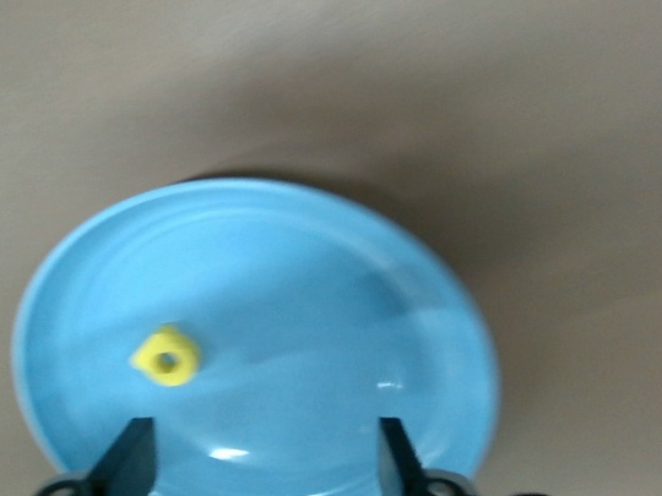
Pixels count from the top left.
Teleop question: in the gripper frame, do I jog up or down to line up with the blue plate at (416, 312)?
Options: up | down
up
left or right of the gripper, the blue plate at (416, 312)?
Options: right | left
right
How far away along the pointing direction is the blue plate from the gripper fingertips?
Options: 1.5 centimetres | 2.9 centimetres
2.9 centimetres
